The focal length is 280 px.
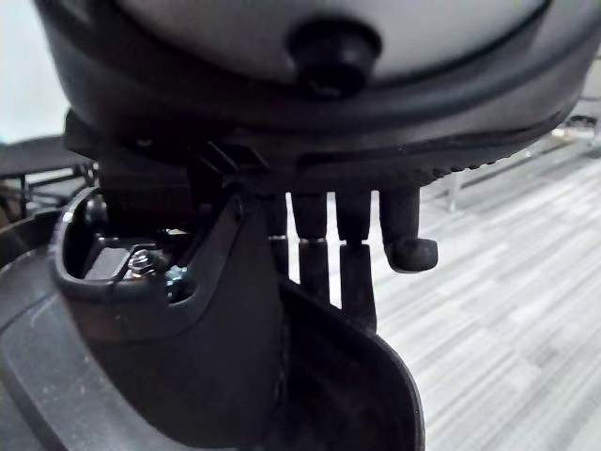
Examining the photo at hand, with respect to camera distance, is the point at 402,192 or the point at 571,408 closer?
the point at 402,192

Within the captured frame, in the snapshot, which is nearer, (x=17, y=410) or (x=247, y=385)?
(x=247, y=385)

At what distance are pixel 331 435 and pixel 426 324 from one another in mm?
758

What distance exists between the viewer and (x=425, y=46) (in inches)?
1.75

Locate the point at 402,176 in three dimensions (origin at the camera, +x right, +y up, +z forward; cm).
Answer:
(2.8, 1.6, 8.0)

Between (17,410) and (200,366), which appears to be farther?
(17,410)

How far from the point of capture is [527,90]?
0.051m

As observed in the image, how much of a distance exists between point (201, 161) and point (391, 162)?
0.045 meters

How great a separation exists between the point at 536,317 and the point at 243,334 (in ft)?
3.190

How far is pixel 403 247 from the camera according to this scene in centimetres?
13.5

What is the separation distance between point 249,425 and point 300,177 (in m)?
0.096

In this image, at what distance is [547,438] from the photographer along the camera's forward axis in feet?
1.754

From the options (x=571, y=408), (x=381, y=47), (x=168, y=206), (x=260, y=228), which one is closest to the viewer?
(x=381, y=47)

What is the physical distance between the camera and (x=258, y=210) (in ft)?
0.294

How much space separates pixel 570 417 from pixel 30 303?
89.2 cm

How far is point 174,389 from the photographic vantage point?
0.067 meters

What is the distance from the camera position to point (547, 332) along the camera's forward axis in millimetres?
729

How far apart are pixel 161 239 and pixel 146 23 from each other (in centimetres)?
4.2

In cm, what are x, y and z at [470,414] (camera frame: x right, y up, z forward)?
(34.8, -38.9, 59.0)

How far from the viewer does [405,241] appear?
135 mm

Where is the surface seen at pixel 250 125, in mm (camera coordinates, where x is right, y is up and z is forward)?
(-11, 20, 53)

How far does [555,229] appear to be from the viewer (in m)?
1.008

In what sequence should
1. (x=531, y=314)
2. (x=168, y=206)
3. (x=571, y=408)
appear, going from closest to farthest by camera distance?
(x=168, y=206) < (x=571, y=408) < (x=531, y=314)
